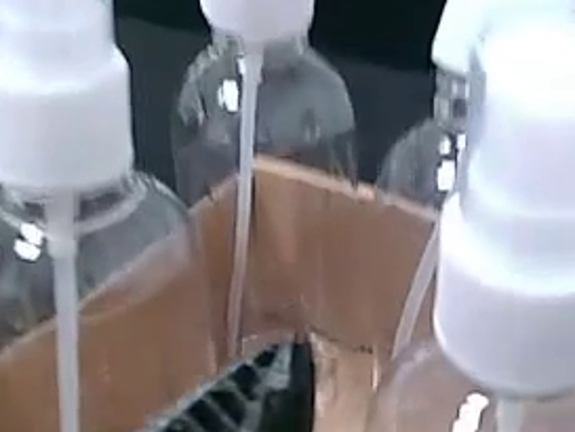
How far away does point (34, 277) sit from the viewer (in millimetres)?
162

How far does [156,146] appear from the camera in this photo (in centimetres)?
34.7

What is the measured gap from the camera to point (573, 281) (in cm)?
10.8

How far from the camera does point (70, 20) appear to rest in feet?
0.474

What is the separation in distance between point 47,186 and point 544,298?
8.3cm

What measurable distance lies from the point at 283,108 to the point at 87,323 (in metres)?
0.065

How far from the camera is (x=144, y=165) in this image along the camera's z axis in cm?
33.9

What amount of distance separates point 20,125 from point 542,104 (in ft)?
0.279

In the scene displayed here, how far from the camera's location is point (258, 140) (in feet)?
0.687

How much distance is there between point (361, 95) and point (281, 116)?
167 millimetres

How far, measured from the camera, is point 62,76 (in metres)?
0.147

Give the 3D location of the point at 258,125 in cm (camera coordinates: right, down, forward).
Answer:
(-0.6, -2.0, 20.8)

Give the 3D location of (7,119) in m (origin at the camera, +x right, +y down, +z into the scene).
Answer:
(-0.042, -0.015, 0.151)

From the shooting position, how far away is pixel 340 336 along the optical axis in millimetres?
251

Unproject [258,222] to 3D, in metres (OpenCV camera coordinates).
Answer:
(-0.007, 0.001, 0.224)

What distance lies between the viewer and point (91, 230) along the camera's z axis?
0.536 ft
